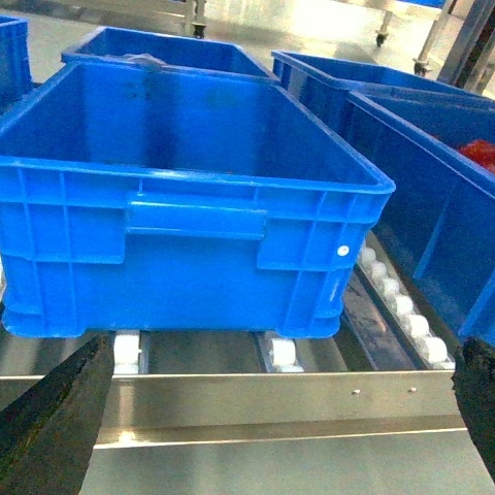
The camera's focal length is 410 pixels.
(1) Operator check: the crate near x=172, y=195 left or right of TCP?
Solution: Left
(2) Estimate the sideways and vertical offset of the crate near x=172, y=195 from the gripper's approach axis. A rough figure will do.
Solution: Left 5 cm / down 4 cm
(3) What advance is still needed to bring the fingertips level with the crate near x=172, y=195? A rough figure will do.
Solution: 20 cm
